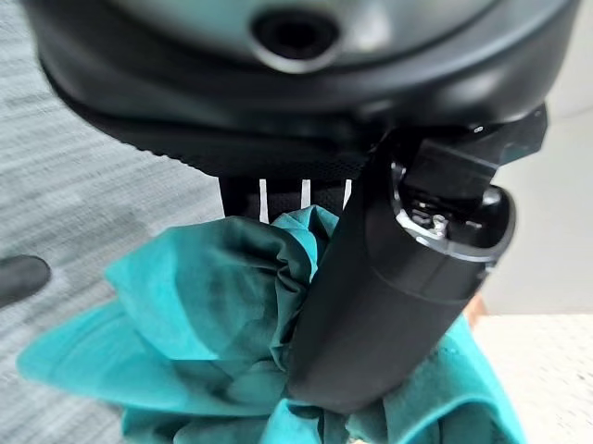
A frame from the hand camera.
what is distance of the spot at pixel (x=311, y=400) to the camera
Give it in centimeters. 8.1 centimeters
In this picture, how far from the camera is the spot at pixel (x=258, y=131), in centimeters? 5.9 centimeters
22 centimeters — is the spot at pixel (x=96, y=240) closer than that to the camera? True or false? false
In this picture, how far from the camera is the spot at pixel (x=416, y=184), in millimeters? 61 millimeters
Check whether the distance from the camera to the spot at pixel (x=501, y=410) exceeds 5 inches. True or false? false
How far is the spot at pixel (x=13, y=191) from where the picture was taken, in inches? 17.3 inches
